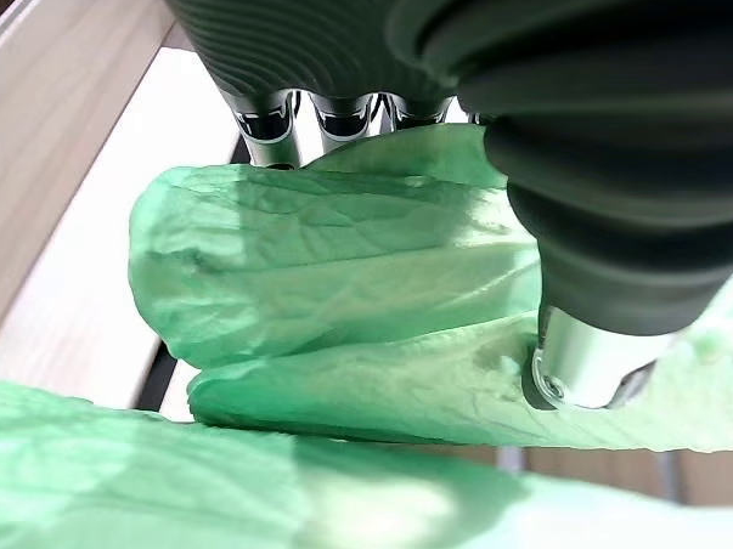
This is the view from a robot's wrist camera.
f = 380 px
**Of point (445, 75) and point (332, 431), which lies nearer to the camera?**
point (445, 75)

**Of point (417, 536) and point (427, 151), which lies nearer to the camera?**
point (417, 536)

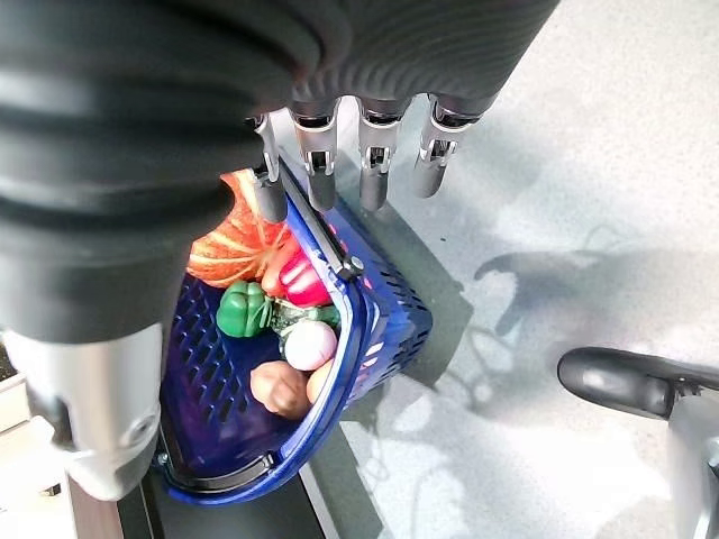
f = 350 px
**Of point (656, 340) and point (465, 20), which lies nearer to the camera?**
point (465, 20)

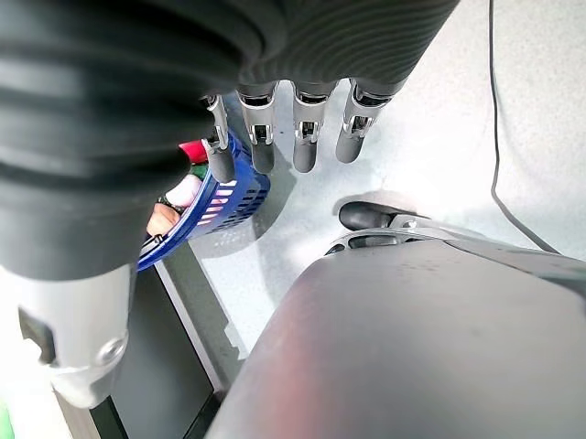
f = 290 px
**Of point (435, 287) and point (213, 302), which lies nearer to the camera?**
point (435, 287)

